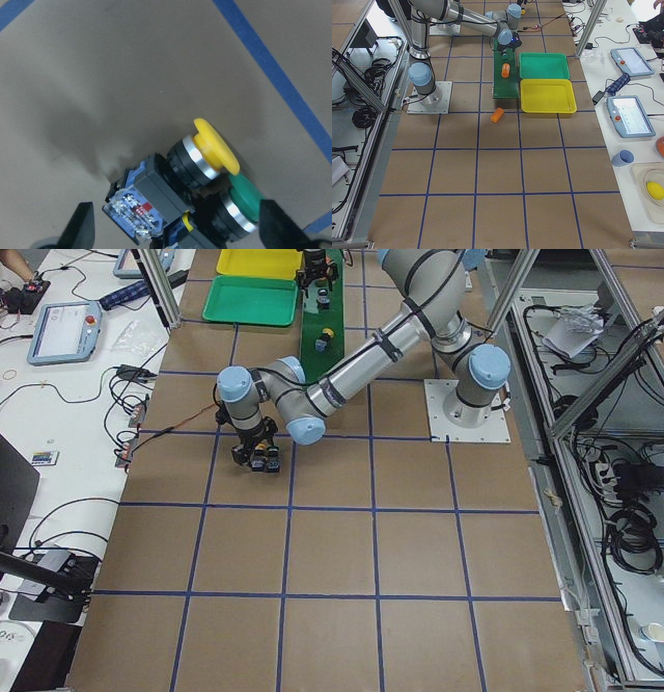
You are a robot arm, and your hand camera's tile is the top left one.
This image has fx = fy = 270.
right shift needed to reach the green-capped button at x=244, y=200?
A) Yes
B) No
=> A
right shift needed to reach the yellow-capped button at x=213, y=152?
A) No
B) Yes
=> B
